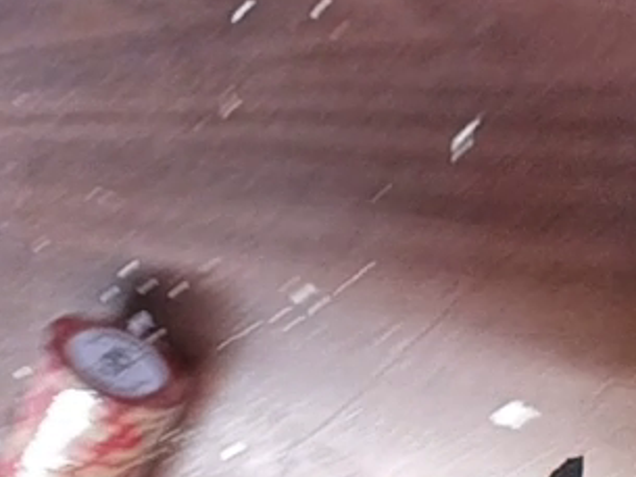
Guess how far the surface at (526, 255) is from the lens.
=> 16.3 cm
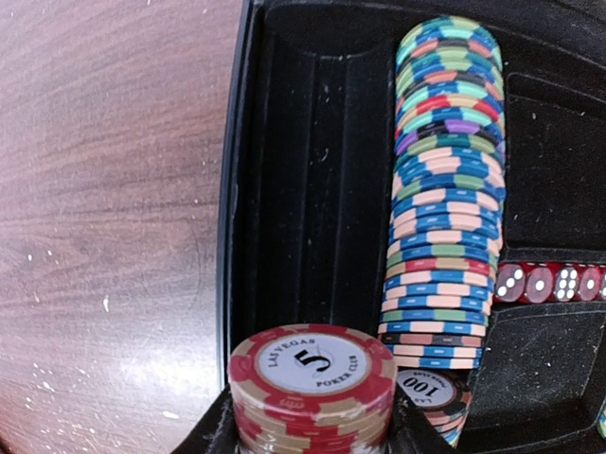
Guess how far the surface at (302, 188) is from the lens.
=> 12.3 cm
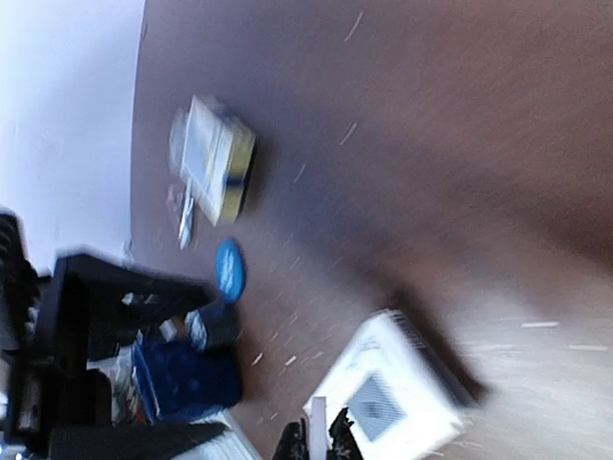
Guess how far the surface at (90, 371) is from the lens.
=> 18.5 cm
